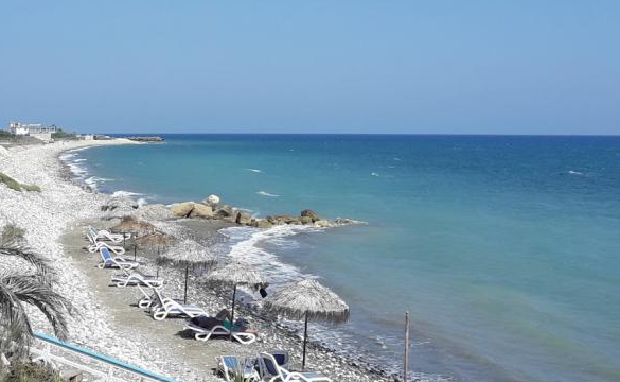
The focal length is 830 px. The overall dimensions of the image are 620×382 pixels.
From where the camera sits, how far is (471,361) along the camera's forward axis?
17862mm

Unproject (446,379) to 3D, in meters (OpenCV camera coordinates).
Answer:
(2.52, 3.54, 16.48)

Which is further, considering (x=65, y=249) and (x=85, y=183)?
(x=85, y=183)

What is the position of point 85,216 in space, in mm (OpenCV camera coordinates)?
(-10400, 1232, 37766)

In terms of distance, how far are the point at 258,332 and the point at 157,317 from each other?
2293 millimetres

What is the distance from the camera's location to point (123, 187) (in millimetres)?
63289

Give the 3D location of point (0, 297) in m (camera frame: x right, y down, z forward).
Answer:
(-3.08, 1.07, 8.04)

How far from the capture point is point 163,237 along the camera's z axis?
2933 cm

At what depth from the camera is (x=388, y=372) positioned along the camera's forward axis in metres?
16.5

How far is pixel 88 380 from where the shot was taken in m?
10.7

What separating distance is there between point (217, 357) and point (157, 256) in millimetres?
10274

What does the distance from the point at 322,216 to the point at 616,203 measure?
23588mm

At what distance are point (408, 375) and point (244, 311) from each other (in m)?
5.97

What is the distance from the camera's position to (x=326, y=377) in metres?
15.8

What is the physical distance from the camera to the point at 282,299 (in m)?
17.5

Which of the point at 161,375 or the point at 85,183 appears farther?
the point at 85,183

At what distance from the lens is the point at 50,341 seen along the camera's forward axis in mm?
10101

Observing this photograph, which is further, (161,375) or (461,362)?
(461,362)

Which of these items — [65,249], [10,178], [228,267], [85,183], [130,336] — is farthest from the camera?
[85,183]

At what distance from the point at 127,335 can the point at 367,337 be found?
5498 millimetres

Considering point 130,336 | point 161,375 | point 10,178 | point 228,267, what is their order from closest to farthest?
1. point 161,375
2. point 130,336
3. point 228,267
4. point 10,178

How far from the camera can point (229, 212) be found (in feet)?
137

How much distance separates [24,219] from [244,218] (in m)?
12.9
